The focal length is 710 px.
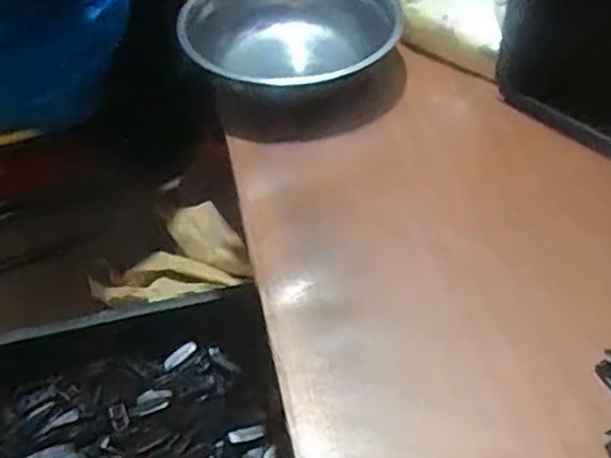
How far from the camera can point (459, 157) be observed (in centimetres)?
64.7

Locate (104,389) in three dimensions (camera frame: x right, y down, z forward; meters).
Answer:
(-0.256, 0.205, 0.901)

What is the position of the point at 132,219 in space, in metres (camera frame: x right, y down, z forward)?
(-0.279, -0.016, 1.146)

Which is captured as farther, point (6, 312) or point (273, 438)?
point (6, 312)

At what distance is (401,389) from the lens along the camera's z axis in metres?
0.47

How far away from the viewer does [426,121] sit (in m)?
0.69

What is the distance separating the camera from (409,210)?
1.934ft

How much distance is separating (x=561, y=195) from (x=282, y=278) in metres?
0.26

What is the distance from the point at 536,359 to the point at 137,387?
571mm

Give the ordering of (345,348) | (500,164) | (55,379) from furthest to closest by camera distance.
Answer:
1. (55,379)
2. (500,164)
3. (345,348)

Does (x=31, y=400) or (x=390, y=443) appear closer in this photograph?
(x=390, y=443)

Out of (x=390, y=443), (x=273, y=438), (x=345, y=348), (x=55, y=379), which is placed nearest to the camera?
(x=390, y=443)

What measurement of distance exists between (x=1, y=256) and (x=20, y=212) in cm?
8.5

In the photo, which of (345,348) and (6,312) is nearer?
(345,348)

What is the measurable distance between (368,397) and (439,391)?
0.05m

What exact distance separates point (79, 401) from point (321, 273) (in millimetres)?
495

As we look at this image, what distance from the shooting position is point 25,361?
0.90 meters

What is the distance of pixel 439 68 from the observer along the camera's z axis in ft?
2.37

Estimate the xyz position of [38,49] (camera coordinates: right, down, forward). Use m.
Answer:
(-0.362, -0.243, 0.966)

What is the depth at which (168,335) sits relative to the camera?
36.21 inches

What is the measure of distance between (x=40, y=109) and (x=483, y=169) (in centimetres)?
72.6

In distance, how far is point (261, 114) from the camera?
2.305 feet

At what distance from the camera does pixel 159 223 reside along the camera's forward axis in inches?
46.05
